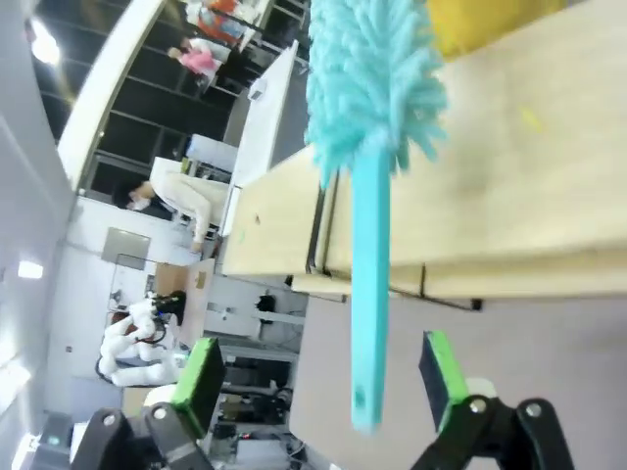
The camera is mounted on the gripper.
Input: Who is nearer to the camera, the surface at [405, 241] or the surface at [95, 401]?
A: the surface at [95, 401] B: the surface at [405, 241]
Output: B
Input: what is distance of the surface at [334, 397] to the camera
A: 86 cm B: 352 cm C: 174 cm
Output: A
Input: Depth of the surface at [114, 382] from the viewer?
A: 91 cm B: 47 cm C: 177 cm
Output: C
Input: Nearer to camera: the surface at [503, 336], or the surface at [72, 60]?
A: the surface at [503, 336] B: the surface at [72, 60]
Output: A
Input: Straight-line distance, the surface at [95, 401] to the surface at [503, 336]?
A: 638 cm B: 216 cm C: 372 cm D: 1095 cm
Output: A
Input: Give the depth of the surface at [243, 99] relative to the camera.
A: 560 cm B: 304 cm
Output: A
